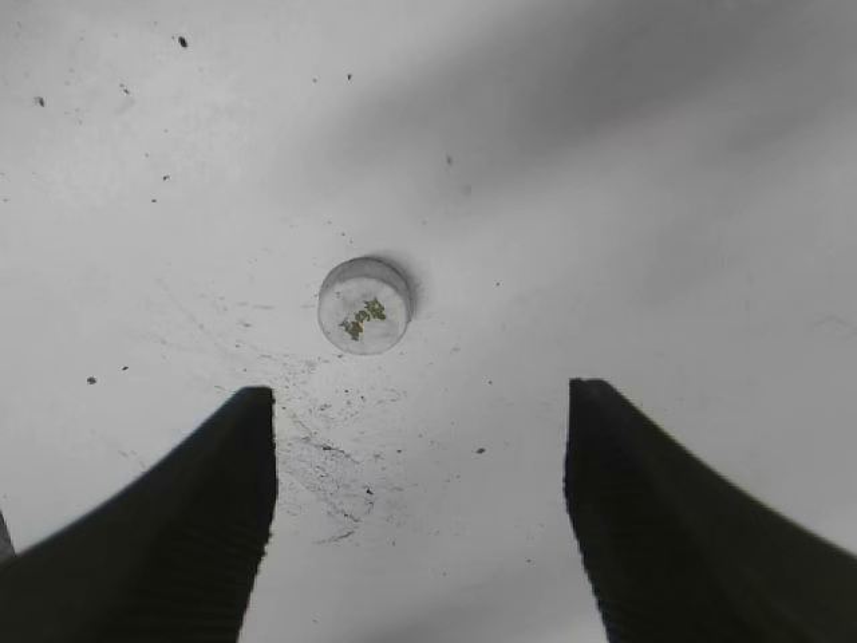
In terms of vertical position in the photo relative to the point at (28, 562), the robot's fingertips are further up.
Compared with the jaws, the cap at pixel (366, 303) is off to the left.
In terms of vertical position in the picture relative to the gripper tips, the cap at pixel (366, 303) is further up.
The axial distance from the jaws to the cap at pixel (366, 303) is 3 in.
